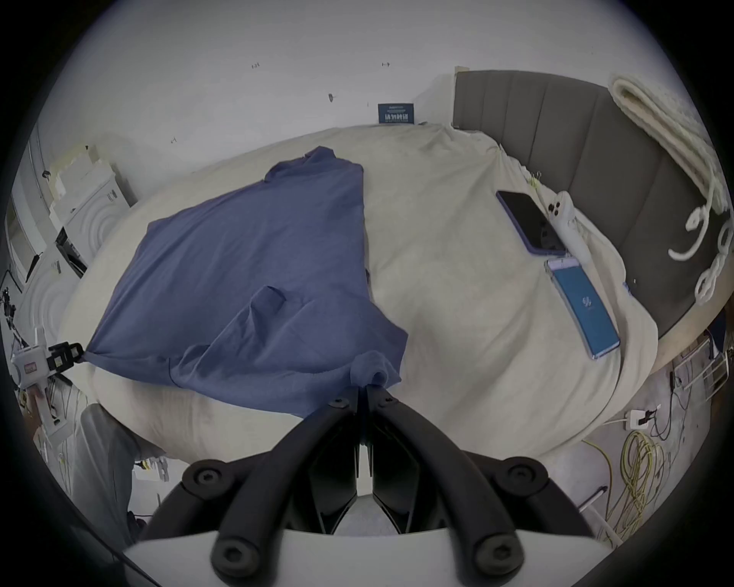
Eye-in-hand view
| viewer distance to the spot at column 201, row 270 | 285 millimeters |
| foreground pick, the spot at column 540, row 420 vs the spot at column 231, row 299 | The spot at column 540, row 420 |
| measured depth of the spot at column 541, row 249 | 249 millimeters |
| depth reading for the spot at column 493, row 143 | 457 millimeters |
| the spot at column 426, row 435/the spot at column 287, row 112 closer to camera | The spot at column 426, row 435 |
